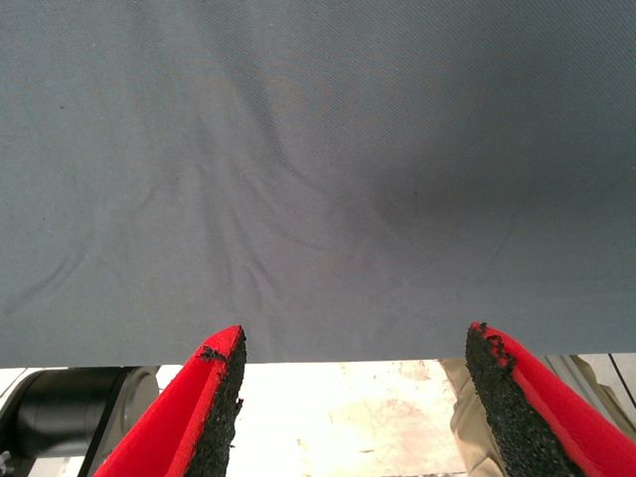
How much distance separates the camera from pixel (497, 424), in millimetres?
79 millimetres.
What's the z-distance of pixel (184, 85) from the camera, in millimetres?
170 millimetres.
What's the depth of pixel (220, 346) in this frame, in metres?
0.080 metres.
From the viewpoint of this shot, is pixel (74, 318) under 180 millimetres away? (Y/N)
N.
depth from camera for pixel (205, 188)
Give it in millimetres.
199 millimetres.
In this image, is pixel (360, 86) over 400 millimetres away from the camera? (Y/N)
N.
